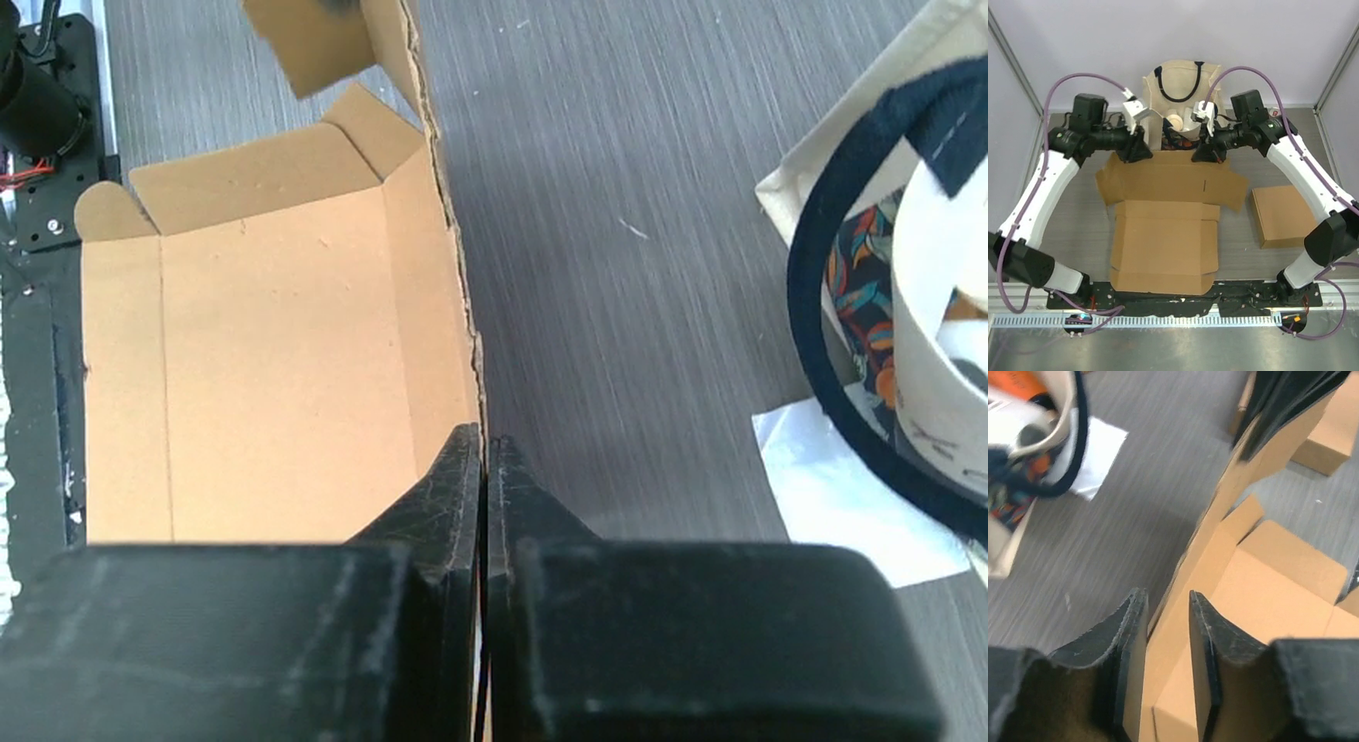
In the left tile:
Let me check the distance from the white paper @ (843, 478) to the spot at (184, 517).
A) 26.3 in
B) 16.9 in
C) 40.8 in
B)
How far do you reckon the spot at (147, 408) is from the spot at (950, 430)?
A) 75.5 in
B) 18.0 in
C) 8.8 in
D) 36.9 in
B)
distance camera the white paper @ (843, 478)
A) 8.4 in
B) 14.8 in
B)
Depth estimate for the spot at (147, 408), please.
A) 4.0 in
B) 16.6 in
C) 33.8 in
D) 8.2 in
B)
